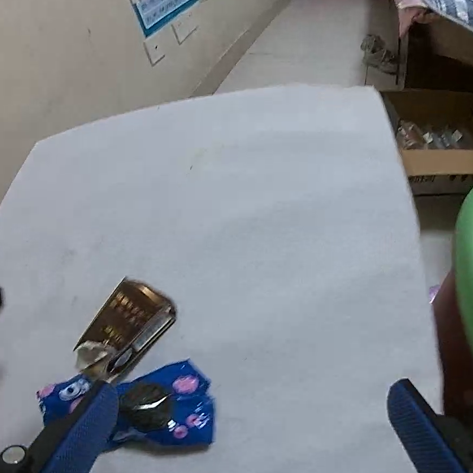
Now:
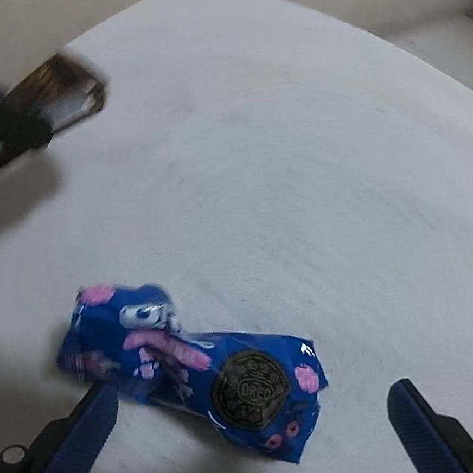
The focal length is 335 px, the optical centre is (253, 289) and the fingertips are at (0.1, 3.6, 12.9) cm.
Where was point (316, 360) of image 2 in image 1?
[192, 370]
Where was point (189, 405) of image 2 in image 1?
[119, 429]
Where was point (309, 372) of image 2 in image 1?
[188, 379]
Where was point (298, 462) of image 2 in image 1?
[212, 441]
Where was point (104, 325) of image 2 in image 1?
[55, 405]
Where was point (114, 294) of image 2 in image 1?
[54, 387]
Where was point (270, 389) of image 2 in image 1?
[155, 399]
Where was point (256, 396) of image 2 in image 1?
[147, 407]
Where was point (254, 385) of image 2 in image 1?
[144, 401]
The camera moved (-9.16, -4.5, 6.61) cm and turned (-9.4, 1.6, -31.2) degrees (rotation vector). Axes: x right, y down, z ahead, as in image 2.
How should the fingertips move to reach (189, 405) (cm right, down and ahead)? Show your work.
Same point in image 1: (119, 429)
Lens distortion: significant, but it mostly cancels in the depth
Corrected for the turn = (119, 429) rotated by (9.4, -1.6, 31.2) degrees = (75, 284)
Disparity in y = 284 − 405 = -121 px
Pixels from centre = 284 − 289 = -5 px
Depth = (focal length × move down − pixels from centre × move ahead) ÷ disparity = (335 × (-4.5) − (-5) × 6.61) ÷ (-121) = (-1507.5 − (-33.05)) ÷ (-121) = -1474.45 ÷ (-121) = 12.2 cm
Right of the camera ≈ -2.5 cm
Down from the camera ≈ 4.5 cm
From the fingertips = (right, down, depth) − fingertips = (-2.5, 4.5, 12.2) − (0.1, 3.6, 12.9) = (-2.6, 0.9, -0.7) cm
If I closed now, would that point be between the fingertips? maybe
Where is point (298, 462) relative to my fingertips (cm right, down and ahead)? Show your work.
Same point in image 1: (212, 441)
Lens distortion: too large to triangulate
Estimated depth ≈ 13.8 cm
Right of the camera ≈ 2.0 cm
Down from the camera ≈ 7.9 cm
From the fingertips = (right, down, depth) − fingertips = (2.0, 7.9, 13.8) − (0.1, 3.6, 12.9) = (1.9, 4.3, 0.9) cm
If I closed now, would that point be between the fingertips? no
